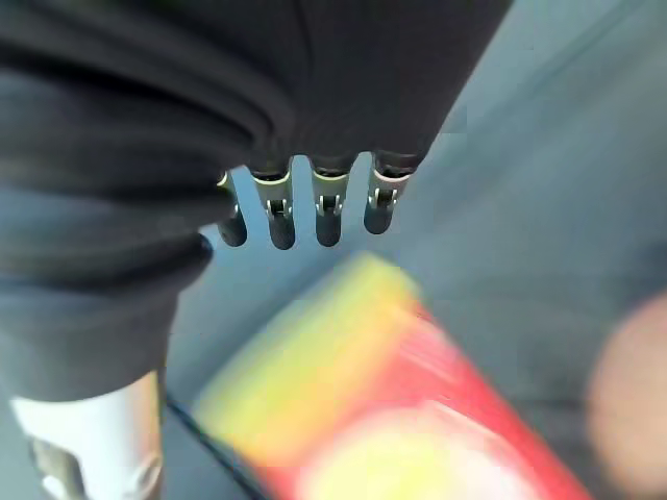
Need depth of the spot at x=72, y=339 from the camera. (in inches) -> around 2.1 inches
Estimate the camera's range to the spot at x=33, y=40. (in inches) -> around 1.3 inches
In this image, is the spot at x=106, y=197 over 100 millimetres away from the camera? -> no
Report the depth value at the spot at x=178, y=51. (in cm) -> around 4.2 centimetres
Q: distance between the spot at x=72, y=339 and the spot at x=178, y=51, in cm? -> around 4.7 centimetres
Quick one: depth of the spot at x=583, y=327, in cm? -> around 24.1 centimetres
